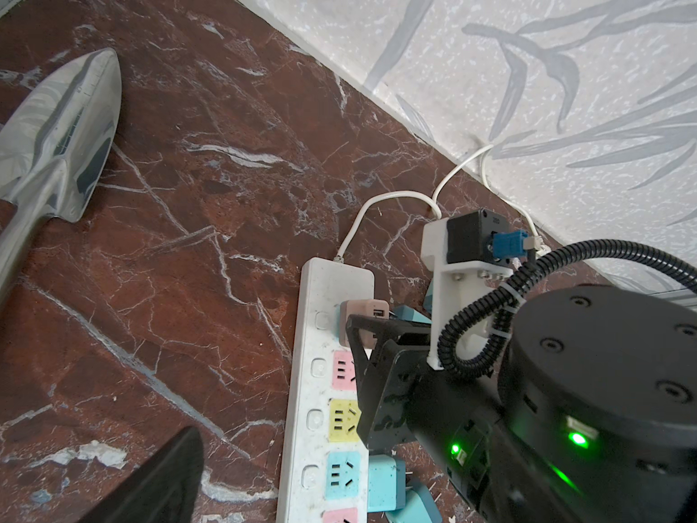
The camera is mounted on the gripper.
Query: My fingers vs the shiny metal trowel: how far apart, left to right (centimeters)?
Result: left 23.9 centimetres
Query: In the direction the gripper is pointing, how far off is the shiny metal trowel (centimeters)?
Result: approximately 19.0 centimetres
